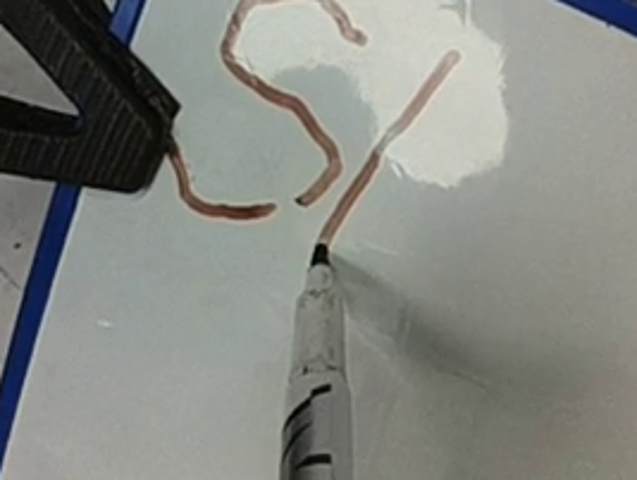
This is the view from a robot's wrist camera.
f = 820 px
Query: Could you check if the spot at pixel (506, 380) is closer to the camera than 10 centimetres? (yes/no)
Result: No.
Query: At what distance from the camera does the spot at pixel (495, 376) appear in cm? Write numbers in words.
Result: Fourteen centimetres.
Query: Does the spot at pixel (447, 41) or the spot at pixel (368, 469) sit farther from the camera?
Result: The spot at pixel (368, 469).
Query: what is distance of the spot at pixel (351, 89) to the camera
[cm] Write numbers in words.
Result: Thirteen centimetres.
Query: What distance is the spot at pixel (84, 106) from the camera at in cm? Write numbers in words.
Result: Fourteen centimetres.
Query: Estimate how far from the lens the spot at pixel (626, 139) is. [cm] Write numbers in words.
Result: Twelve centimetres.
